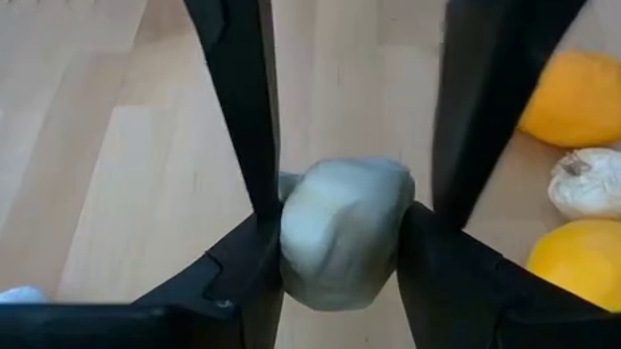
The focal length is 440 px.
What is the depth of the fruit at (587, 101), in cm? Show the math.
True span ~ 5.4 cm
Edge pixels: (567, 146), (609, 57)
Span in the image = sqrt((609 - 567)**2 + (146 - 57)**2) = 98 px
Depth = focal length * true span / span in the image = 440 * 5.4 / 98 = 24.2 cm
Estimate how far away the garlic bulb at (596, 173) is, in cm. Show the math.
True span ~ 3.6 cm
Edge pixels: (596, 149), (596, 217)
Span in the image = 217 - 149 = 68 px
Depth = focal length * true span / span in the image = 440 * 3.6 / 68 = 23.3 cm
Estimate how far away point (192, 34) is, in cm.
33.1
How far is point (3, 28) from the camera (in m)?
0.35
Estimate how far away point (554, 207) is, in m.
0.25
